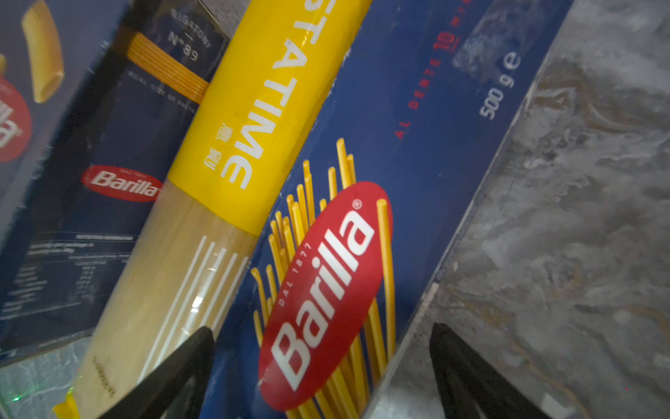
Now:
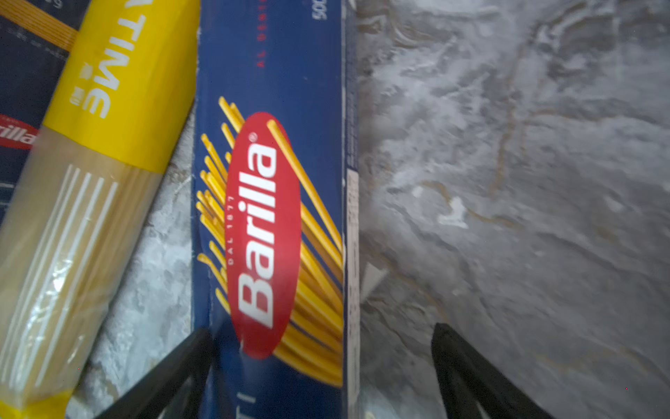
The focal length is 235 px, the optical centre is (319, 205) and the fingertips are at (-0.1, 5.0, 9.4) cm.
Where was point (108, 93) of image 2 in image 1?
[250, 161]
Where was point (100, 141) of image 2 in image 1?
[237, 213]
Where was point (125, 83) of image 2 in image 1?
[269, 152]
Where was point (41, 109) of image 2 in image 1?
[166, 162]
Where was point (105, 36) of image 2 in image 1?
[249, 98]
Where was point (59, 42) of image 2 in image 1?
[190, 94]
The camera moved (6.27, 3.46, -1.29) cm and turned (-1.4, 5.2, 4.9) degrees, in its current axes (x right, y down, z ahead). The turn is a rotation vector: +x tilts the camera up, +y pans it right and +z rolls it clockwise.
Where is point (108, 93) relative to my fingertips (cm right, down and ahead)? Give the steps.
In image 1: (250, 161)
Lens distortion: small
Without the rotation = (250, 161) rotated by (1.4, -5.2, -4.9) degrees = (222, 161)
Disparity in x = 222 - 108 = 114 px
Pixels from centre = 222 - 319 = -97 px
Depth = (focal length * move right - pixels from centre * move ahead) / disparity = (235 * 6.27 - (-97) * (-1.29)) / 114 = (1473.45 - 125.13) / 114 = 1348.32 / 114 = 11.8 cm
Right of the camera ≈ -10.6 cm
Down from the camera ≈ -5.3 cm
From the fingertips = (right, down, depth) - fingertips = (-10.6, -5.3, 11.8) - (-0.1, 5.0, 9.4) = (-10.5, -10.3, 2.4) cm
Between the fingers? no
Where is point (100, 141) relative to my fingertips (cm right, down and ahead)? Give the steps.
In image 1: (237, 213)
Lens distortion: small
Without the rotation = (237, 213) rotated by (1.4, -5.2, -4.9) degrees = (213, 216)
Disparity in x = 213 - 100 = 113 px
Pixels from centre = 213 - 319 = -106 px
Depth = (focal length * move right - pixels from centre * move ahead) / disparity = (235 * 6.27 - (-106) * (-1.29)) / 113 = (1473.45 - 136.74) / 113 = 1336.71 / 113 = 11.8 cm
Right of the camera ≈ -11.0 cm
Down from the camera ≈ -3.0 cm
From the fingertips = (right, down, depth) - fingertips = (-11.0, -3.0, 11.8) - (-0.1, 5.0, 9.4) = (-10.9, -8.0, 2.4) cm
Between the fingers? no
